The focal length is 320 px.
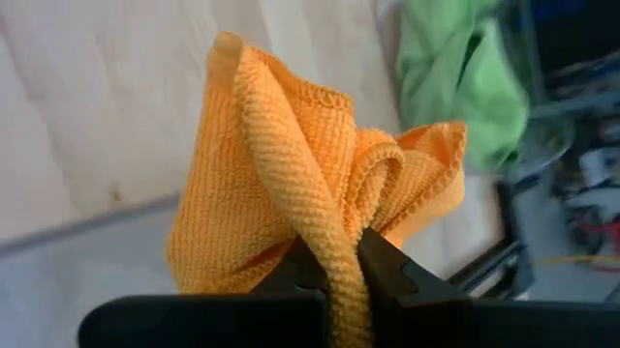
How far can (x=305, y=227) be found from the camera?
3.09 inches

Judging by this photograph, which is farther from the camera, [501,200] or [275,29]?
[501,200]

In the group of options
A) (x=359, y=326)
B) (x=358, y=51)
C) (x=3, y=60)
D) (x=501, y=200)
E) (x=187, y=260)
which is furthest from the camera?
(x=501, y=200)

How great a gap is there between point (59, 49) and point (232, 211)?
8.77 inches

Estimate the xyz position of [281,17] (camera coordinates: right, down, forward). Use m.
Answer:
(-0.031, -0.158, 0.313)

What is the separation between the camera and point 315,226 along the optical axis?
0.078 m

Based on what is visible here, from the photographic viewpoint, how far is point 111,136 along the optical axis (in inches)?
9.28

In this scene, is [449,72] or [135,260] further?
[449,72]

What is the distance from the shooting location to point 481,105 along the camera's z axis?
0.361 meters

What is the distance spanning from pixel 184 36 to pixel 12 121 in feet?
0.445

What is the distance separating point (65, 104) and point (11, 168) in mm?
54

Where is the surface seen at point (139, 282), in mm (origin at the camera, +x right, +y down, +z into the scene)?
(-134, 82, 241)

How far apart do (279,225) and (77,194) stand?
0.204 m

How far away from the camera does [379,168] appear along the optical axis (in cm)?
9.9

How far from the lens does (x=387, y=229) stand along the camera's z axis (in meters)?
0.104

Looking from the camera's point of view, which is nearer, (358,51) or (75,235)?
(75,235)

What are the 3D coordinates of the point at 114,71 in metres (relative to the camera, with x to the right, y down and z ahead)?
(-0.151, -0.080, 0.238)

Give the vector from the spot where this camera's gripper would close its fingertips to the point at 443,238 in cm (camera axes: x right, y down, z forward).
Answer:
(16.6, 6.5, 31.5)

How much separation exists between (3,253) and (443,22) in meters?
0.431

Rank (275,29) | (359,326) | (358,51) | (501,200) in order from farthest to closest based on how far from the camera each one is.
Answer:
(501,200) → (358,51) → (275,29) → (359,326)

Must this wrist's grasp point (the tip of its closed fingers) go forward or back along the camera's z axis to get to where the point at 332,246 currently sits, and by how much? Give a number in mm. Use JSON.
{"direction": "back", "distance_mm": 33}

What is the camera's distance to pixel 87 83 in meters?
0.229

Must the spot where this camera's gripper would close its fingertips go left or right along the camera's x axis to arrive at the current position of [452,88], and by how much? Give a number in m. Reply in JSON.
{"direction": "right", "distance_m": 0.138}

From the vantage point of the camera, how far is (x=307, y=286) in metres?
0.061

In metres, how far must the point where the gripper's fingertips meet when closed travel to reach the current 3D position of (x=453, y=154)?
0.047

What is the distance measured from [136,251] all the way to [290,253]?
213 millimetres

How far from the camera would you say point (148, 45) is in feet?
0.823
